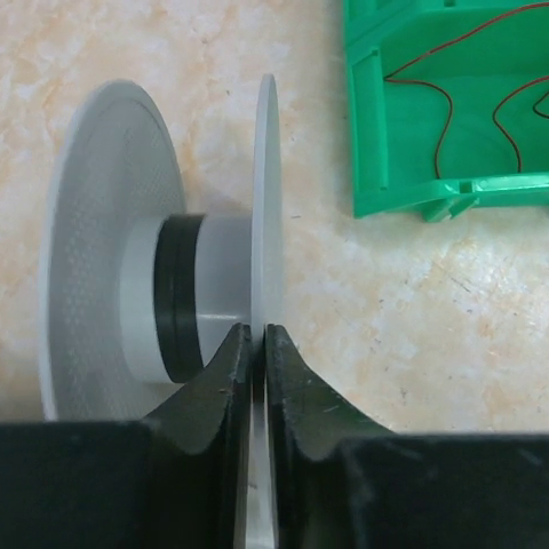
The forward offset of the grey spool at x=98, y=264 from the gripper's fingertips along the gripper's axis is 3.0 centimeters.
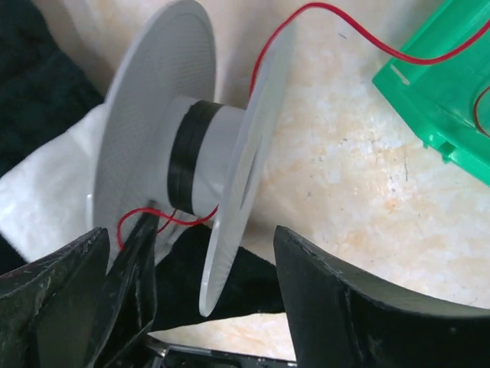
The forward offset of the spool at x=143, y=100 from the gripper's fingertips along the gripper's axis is 7.3 centimeters.
